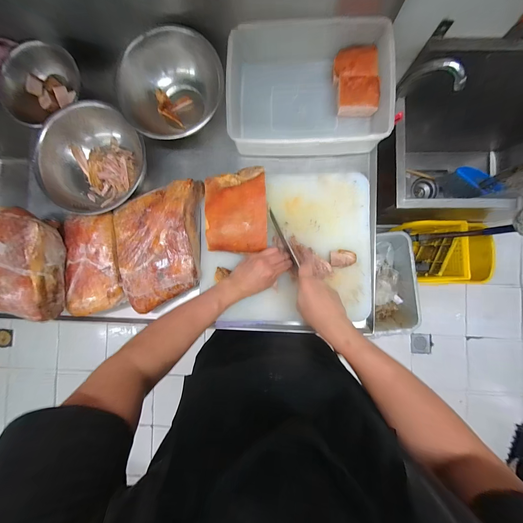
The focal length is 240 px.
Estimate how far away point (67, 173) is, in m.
0.51
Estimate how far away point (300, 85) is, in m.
0.49
